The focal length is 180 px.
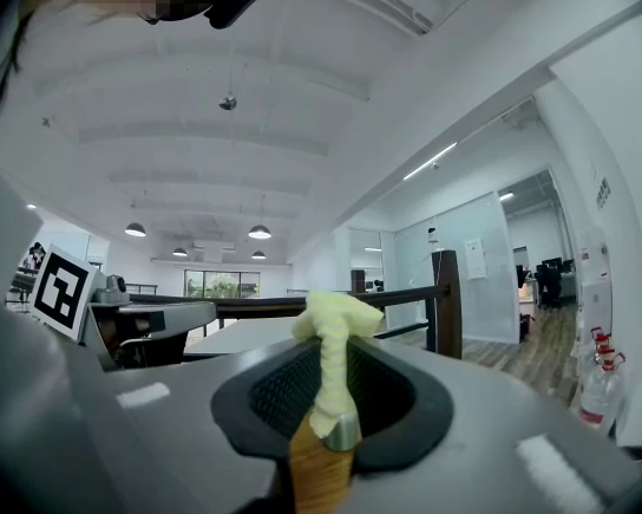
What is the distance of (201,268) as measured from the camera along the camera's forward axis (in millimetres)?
5868

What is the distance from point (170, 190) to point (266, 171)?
112.74 inches

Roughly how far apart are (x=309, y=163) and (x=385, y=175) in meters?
2.45

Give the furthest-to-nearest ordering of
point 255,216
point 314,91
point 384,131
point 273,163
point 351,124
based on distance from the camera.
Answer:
point 255,216 → point 273,163 → point 351,124 → point 314,91 → point 384,131

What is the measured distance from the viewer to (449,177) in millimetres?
2794

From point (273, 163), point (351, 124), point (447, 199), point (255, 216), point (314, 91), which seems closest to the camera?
point (314, 91)

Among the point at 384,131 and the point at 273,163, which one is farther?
the point at 273,163

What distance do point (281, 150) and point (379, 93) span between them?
7.171 ft

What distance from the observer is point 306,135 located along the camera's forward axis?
300.6cm

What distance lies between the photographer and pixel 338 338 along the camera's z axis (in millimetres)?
96

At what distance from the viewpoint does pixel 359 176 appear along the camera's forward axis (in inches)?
90.73

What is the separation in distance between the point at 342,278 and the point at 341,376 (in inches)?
143.02

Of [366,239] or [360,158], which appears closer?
[360,158]

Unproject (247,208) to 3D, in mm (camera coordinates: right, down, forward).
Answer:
(-2326, -1499, 5309)

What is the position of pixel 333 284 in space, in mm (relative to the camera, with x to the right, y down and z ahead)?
(261, 581, 3775)

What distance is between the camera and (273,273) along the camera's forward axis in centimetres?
630.4

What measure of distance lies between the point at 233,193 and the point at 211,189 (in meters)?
0.57

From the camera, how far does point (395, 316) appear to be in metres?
4.13

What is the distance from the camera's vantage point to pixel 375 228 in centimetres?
418.9

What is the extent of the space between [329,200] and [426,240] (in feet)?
7.31

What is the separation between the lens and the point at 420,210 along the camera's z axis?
3.50 metres

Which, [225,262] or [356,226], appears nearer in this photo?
[356,226]

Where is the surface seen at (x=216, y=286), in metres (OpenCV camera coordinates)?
(-3.674, 1.052, 5.835)
